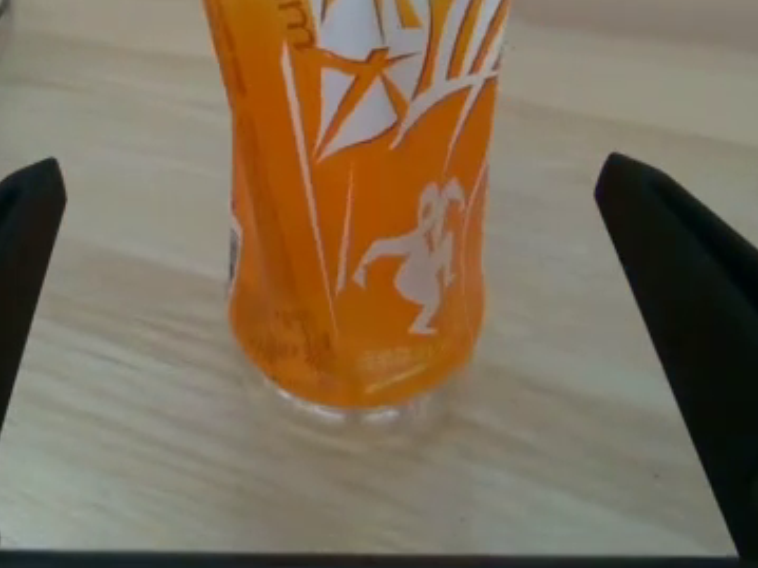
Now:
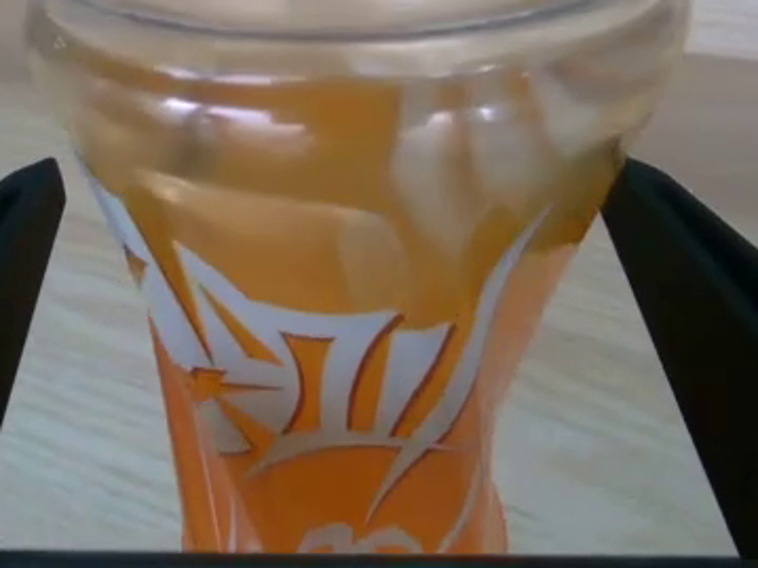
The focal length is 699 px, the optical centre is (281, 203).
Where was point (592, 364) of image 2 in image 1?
[583, 132]
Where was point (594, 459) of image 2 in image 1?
[582, 180]
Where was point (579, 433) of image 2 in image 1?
[572, 167]
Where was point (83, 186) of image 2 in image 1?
[185, 39]
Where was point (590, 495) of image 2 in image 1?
[578, 197]
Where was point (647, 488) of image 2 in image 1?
hidden
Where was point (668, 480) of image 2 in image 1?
hidden
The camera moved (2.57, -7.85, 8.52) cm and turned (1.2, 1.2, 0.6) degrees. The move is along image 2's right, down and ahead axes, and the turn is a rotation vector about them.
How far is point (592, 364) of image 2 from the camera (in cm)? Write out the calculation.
In image 1: (583, 132)
Lens distortion: small
With the camera's turn undone = (583, 132) rotated by (-1.2, -1.2, -0.6) degrees = (565, 144)
Parallax in y = 144 - 364 = -220 px
Pixels from centre = 144 - 203 = -59 px
Depth = (focal length * move down - pixels from centre * move ahead) / parallax = (699 * (-7.85) - (-59) * 8.52) / (-220) = (-5487.15 - (-502.68)) / (-220) = -4984.47 / (-220) = 22.7 cm
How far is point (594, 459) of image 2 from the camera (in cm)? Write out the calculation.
In image 1: (582, 180)
Lens distortion: small
With the camera's turn undone = (582, 180) rotated by (-1.2, -1.2, -0.6) degrees = (564, 192)
Parallax in y = 192 - 459 = -267 px
Pixels from centre = 192 - 203 = -11 px
Depth = (focal length * move down - pixels from centre * move ahead) / parallax = (699 * (-7.85) - (-11) * 8.52) / (-267) = (-5487.15 - (-93.72)) / (-267) = -5393.43 / (-267) = 20.2 cm
